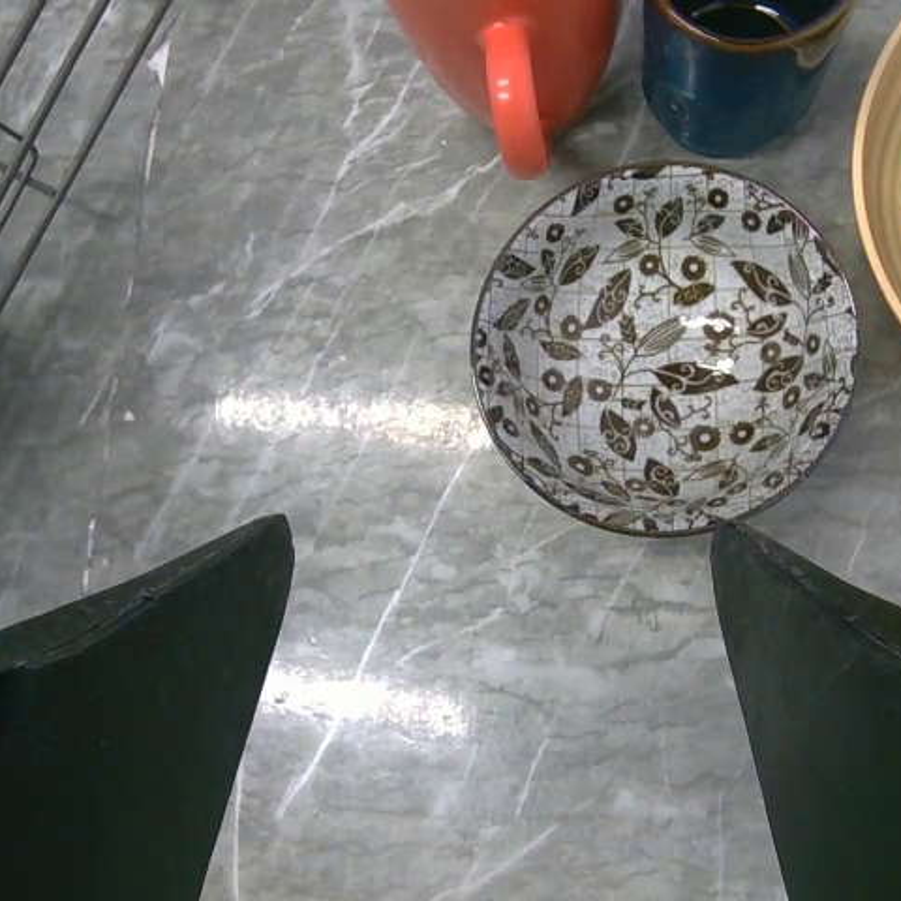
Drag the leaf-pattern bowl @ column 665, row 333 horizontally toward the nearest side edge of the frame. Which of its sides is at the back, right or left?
left

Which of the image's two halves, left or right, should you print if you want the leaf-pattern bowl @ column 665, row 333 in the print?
right

